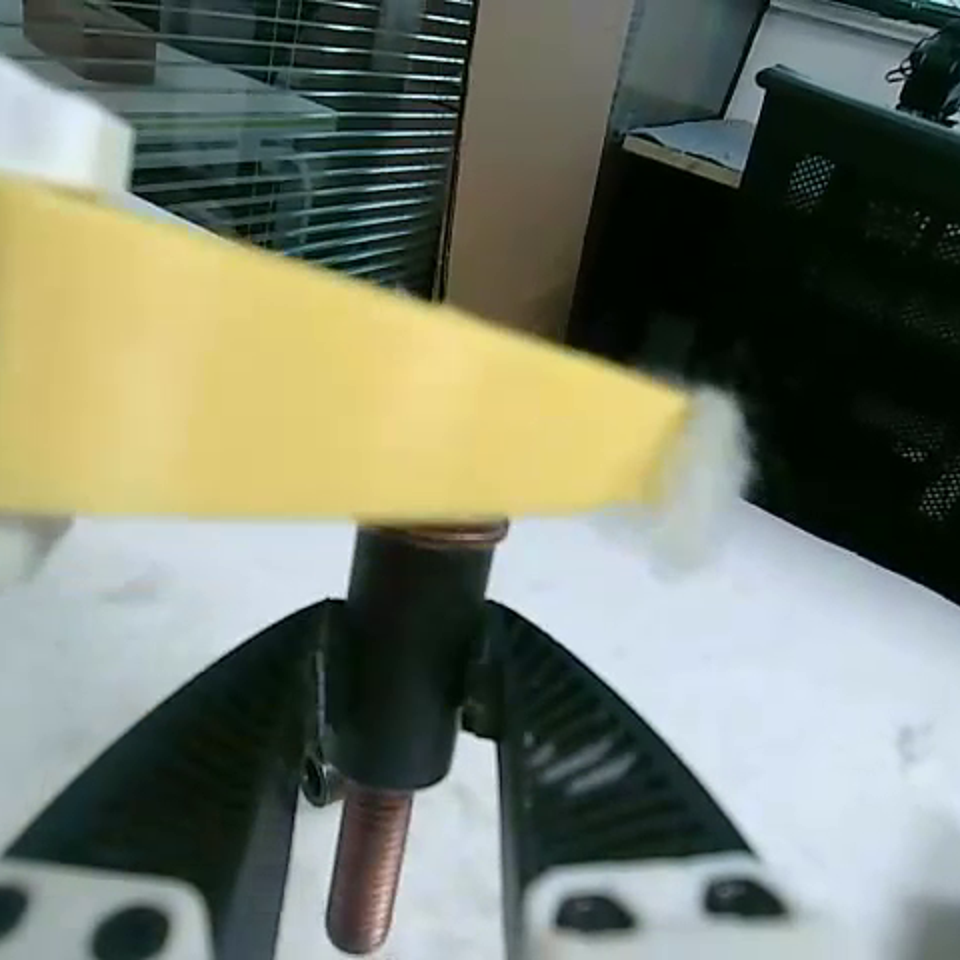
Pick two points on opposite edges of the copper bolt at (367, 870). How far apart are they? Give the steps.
True span: about 1.0 cm
Opposite edges: (334, 865), (399, 876)
Apparent span = sqrt((399 - 334)^2 + (876 - 865)^2) = 66 px
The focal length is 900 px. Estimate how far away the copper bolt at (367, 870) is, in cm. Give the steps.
Depth = focal length * true span / apparent span = 900 * 1.0 / 66 = 13.6 cm
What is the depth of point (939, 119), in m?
0.978
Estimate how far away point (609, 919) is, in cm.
7.5
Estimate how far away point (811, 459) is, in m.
0.583
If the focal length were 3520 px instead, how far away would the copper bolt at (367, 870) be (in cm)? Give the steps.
Depth = focal length * true span / apparent span = 3520 * 1.0 / 66 = 53.3 cm
